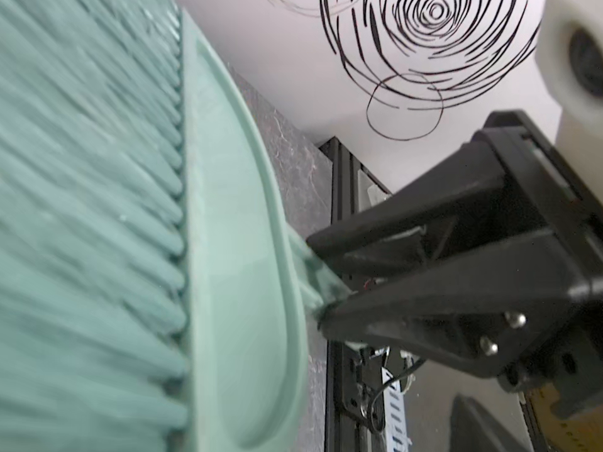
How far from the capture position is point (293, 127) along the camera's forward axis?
2.001 ft

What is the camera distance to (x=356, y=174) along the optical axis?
2.275ft

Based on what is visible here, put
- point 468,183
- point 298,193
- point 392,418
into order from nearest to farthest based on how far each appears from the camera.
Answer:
point 468,183 → point 392,418 → point 298,193

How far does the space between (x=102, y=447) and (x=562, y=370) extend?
0.161 metres

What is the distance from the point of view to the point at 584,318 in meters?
0.147

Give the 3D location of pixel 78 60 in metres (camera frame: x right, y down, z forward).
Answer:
(-0.036, -0.025, 0.066)

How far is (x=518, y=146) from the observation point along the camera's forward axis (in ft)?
0.534

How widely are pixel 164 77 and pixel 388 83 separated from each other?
58.2 cm

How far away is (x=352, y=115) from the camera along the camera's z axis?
672 millimetres

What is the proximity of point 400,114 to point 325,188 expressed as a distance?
0.590 ft

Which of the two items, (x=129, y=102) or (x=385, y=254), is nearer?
(x=129, y=102)

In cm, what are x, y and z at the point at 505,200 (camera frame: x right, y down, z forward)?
(7.7, -1.0, 16.1)

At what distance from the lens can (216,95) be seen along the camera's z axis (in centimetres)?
12.8

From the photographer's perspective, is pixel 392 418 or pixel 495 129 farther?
pixel 392 418

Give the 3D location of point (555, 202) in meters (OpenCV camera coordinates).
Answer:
(0.089, -0.009, 0.149)

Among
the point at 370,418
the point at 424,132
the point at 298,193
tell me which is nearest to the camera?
the point at 370,418

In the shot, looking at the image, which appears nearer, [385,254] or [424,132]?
[385,254]

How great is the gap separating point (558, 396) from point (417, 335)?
0.196 ft

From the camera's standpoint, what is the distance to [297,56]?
606 millimetres

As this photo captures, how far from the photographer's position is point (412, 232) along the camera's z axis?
17.9 cm

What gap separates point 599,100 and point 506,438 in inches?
3.01

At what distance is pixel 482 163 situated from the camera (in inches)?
6.29
